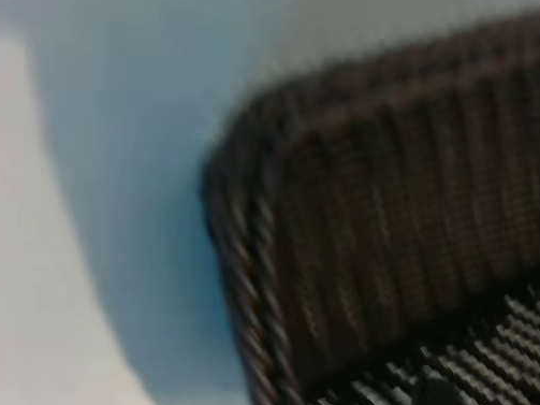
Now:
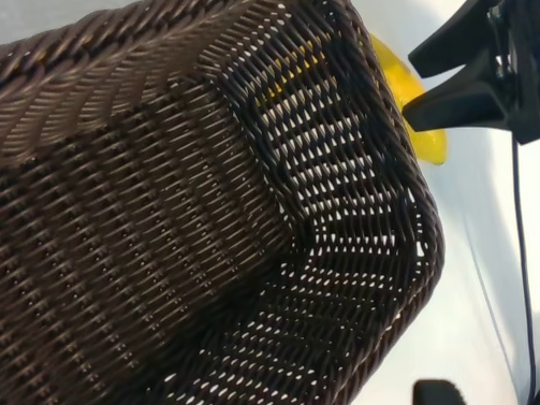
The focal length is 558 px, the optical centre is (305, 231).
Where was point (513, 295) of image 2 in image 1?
out of view
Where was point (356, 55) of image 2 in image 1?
out of view
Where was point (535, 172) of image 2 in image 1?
out of view
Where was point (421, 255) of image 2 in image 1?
out of view
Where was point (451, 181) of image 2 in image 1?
out of view
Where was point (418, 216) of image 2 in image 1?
out of view
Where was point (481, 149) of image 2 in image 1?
out of view
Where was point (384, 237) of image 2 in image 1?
out of view
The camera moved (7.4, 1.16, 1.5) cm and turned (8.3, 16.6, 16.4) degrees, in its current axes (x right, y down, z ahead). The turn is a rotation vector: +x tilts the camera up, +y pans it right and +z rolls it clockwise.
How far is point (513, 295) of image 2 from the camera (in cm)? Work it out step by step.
Same point in image 1: out of view, so can't triangulate
Depth by eye: about 56.8 cm
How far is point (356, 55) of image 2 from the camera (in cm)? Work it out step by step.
Same point in image 1: out of view, so can't triangulate
Depth by eye: about 25.6 cm
